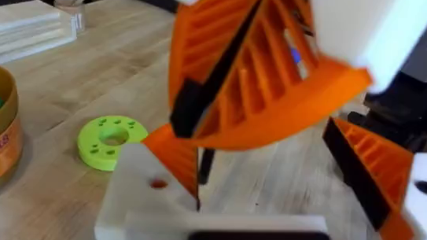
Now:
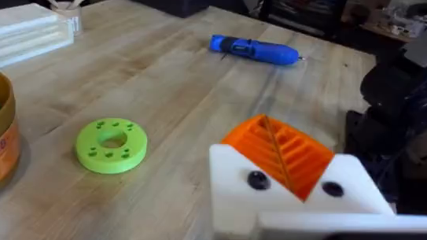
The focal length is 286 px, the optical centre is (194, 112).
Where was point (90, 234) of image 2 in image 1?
[91, 231]
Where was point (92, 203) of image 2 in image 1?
[93, 200]
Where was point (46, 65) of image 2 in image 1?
[48, 62]
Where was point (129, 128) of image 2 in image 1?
[131, 126]
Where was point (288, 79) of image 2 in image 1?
hidden
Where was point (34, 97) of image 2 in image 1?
[37, 94]
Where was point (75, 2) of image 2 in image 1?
out of view
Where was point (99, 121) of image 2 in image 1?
[101, 118]
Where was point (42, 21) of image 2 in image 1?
[45, 18]
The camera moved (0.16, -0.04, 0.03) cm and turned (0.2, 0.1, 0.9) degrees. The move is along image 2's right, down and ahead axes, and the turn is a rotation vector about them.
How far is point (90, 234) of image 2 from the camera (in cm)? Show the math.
In image 1: (91, 231)
Lens distortion: small
With the camera's turn undone = (91, 231) rotated by (-0.2, -0.1, -0.9) degrees = (92, 234)
Disparity in x = 92 - 90 = 2 px, too small to triangulate
Depth ≈ 28.5 cm
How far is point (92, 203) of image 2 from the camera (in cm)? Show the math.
In image 1: (93, 200)
Lens distortion: small
With the camera's turn undone = (93, 200) rotated by (-0.2, -0.1, -0.9) degrees = (94, 203)
Disparity in x = 94 - 92 = 2 px, too small to triangulate
Depth ≈ 31.3 cm
